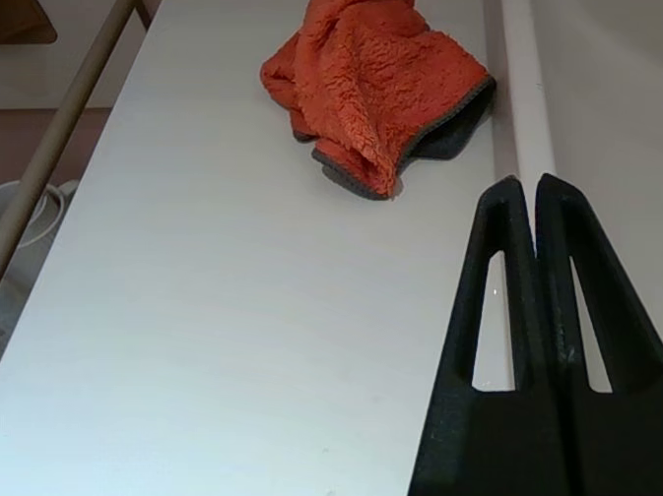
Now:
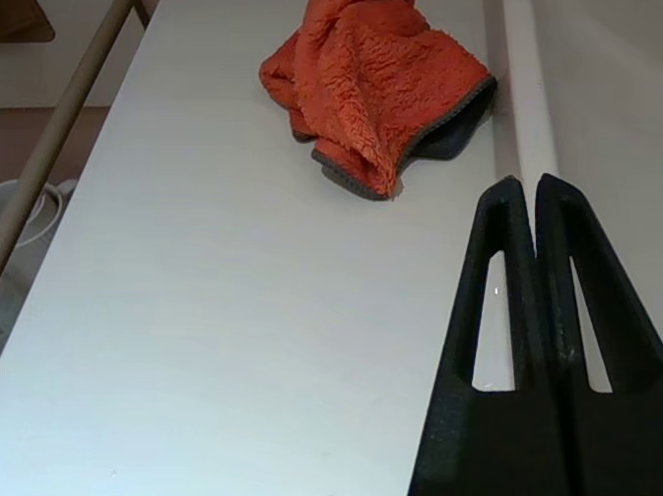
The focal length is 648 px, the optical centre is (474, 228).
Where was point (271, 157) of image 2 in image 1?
[272, 158]
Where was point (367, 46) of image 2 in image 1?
[367, 47]
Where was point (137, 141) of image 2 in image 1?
[139, 141]
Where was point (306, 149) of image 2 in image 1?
[307, 148]
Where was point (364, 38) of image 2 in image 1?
[364, 39]
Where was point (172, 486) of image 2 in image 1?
[174, 483]
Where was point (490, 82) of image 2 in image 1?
[489, 82]
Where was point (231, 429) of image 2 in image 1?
[231, 426]
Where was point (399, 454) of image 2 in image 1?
[399, 451]
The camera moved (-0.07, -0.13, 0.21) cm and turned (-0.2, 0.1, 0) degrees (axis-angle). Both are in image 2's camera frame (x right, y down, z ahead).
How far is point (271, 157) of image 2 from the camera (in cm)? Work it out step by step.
Same point in image 1: (272, 158)
Lens distortion: small
Without the rotation = (272, 158) rotated by (0.2, -0.1, 0) degrees = (271, 156)
Parallax in y = 156 - 157 = -1 px, too small to triangulate
Estimated depth ~ 34.8 cm
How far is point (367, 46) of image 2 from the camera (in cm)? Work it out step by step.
Same point in image 1: (367, 47)
Lens distortion: small
Without the rotation = (367, 47) rotated by (0.2, -0.1, 0) degrees = (366, 45)
Parallax in x = 366 - 367 = -1 px, too small to triangulate
Estimated depth ~ 31.7 cm
